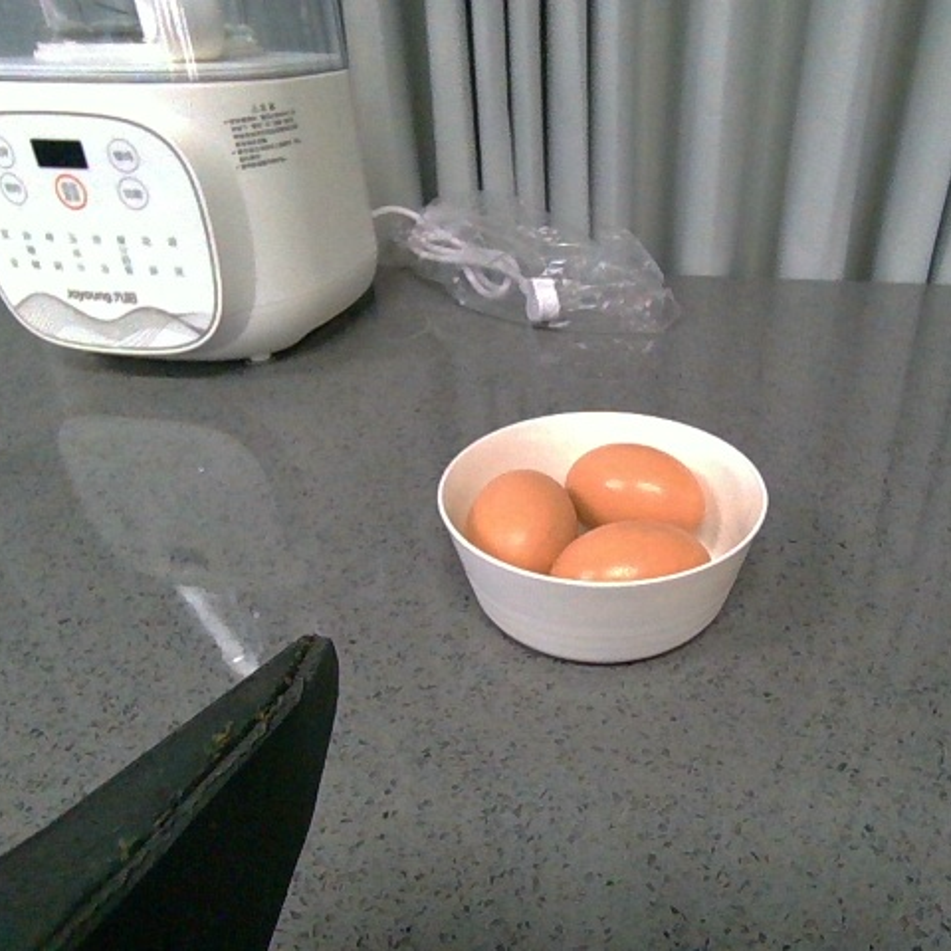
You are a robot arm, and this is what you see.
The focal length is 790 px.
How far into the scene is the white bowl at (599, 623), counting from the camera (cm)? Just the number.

25

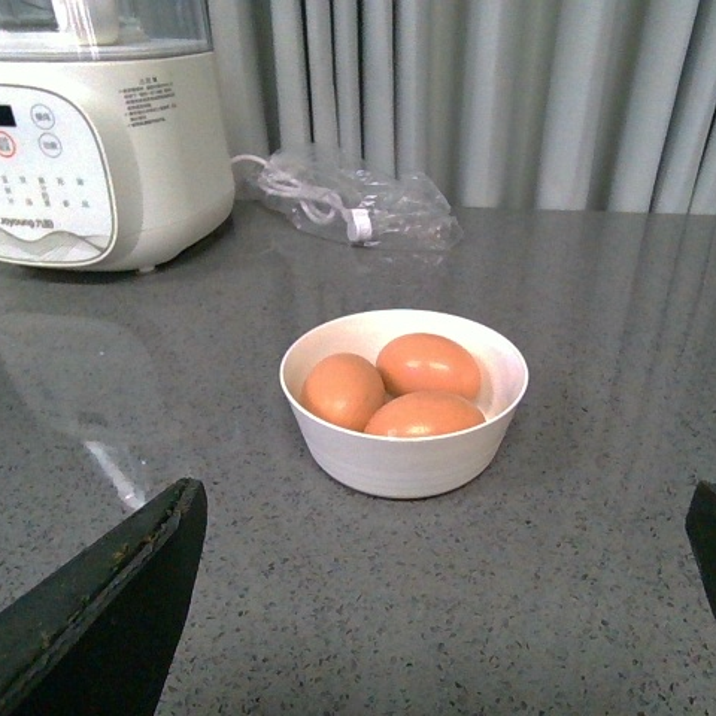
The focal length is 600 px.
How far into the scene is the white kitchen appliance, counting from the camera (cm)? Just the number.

41

